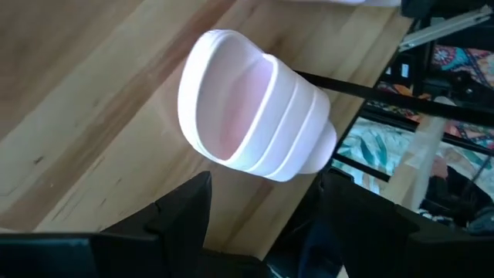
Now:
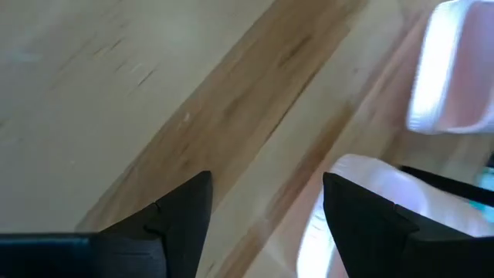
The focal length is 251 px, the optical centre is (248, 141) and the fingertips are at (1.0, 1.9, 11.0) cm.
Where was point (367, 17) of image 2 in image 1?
out of view
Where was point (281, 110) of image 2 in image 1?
out of view
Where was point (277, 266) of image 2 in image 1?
[162, 120]
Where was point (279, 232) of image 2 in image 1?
[164, 88]
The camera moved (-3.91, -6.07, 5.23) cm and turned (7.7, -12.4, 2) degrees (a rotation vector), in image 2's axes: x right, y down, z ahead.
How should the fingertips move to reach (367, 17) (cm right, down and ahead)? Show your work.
In image 1: out of view, so can't triangulate
Estimated depth ≈ 14.0 cm
Right of the camera = (x − centre x) × depth ÷ focal length = (367 − 248) × 14.0 ÷ 251 = 6.6 cm
Down from the camera = (y − centre y) × depth ÷ focal length = (17 − 141) × 14.0 ÷ 251 = -6.9 cm
From the fingertips = (right, down, depth) − fingertips = (6.6, -6.9, 14.0) − (1.0, 1.9, 11.0) = (5.6, -8.8, 3.0) cm
Between the fingers? no
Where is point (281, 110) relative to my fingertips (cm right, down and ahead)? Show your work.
In image 1: out of view, so can't triangulate
Estimated depth ≈ 11.9 cm
Right of the camera = (x − centre x) × depth ÷ focal length = (281 − 248) × 11.9 ÷ 251 = 1.6 cm
Down from the camera = (y − centre y) × depth ÷ focal length = (110 − 141) × 11.9 ÷ 251 = -1.5 cm
From the fingertips = (right, down, depth) − fingertips = (1.6, -1.5, 11.9) − (1.0, 1.9, 11.0) = (0.6, -3.4, 0.9) cm
Between the fingers? no
